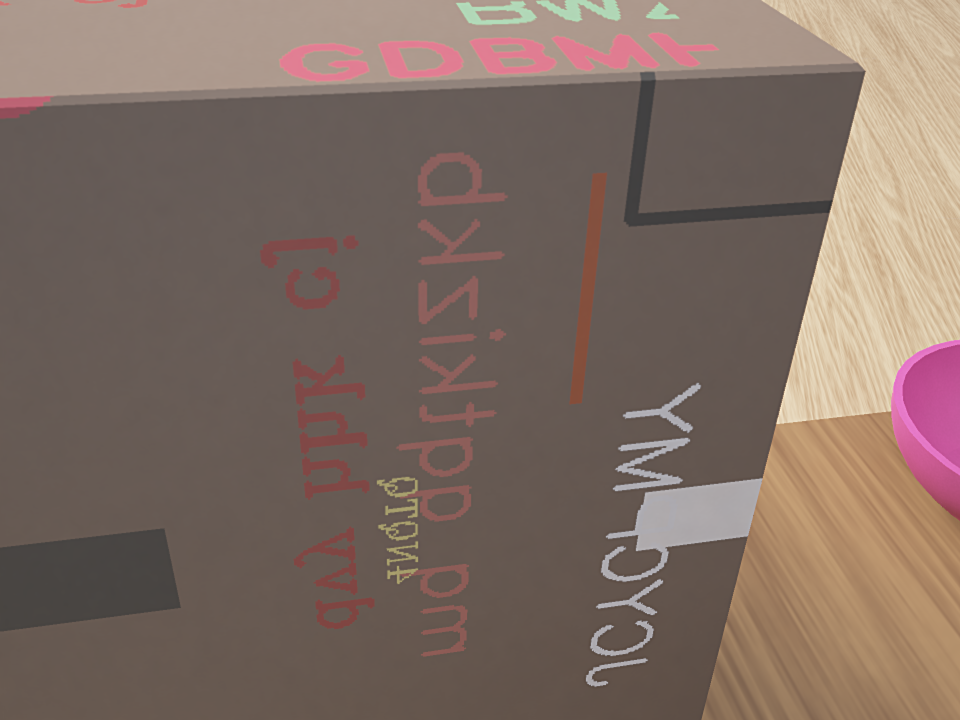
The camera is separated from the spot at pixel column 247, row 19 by 5.2 in.
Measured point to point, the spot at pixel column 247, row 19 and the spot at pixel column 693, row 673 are 5.5 in apart.
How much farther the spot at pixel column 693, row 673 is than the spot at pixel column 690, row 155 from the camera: 2.5 in.
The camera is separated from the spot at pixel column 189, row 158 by 4.5 in.
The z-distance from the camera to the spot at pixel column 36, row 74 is 4.5 in.
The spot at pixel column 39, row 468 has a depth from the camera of 5.3 in.
